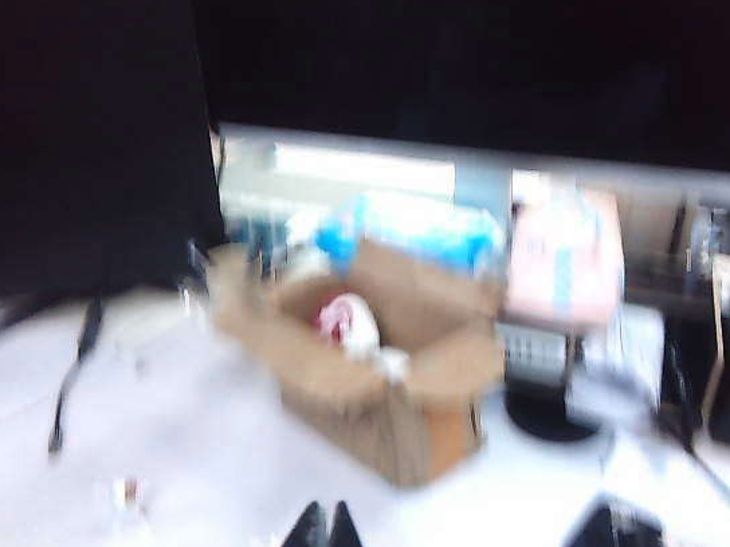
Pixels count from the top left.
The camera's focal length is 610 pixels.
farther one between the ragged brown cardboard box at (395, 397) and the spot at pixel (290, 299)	The spot at pixel (290, 299).
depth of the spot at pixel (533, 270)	59.1 cm.
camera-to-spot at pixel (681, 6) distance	49.8 cm.
